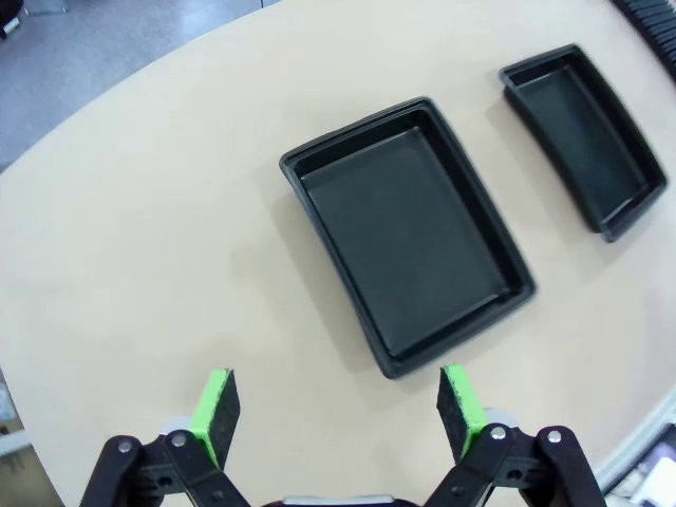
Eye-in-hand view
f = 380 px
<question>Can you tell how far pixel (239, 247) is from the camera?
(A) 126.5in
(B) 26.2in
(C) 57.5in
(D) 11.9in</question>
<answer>D</answer>
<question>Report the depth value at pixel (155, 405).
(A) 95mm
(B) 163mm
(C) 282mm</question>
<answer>C</answer>
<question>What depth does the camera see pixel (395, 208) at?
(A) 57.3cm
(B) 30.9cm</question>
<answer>B</answer>
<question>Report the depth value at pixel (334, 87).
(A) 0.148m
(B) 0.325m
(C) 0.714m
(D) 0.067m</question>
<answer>B</answer>
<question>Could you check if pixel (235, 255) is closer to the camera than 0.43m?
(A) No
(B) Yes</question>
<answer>B</answer>
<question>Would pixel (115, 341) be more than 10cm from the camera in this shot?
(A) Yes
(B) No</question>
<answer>A</answer>
